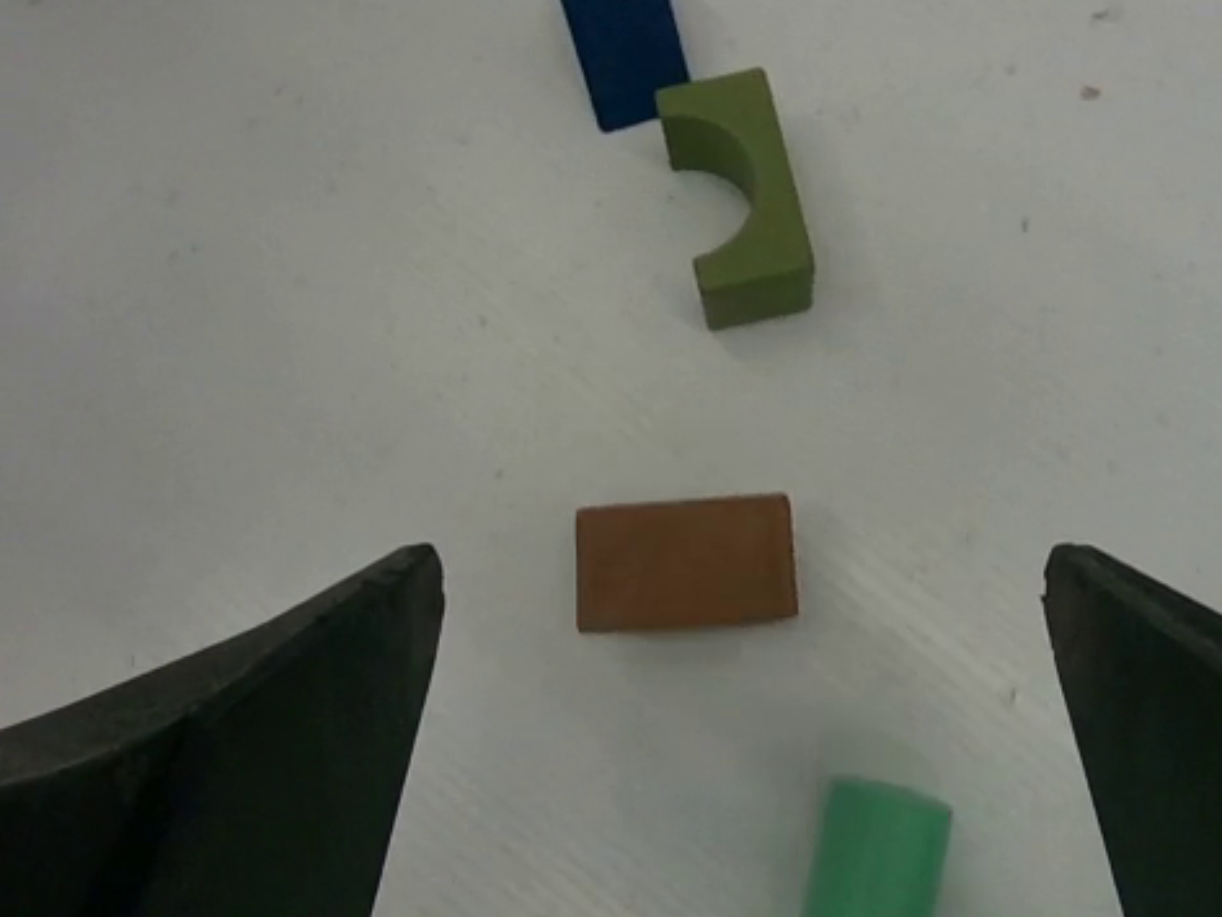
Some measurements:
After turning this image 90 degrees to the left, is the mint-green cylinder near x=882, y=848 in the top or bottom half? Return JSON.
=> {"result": "top"}
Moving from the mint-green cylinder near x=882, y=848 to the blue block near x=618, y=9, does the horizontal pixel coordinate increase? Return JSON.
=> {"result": "no"}
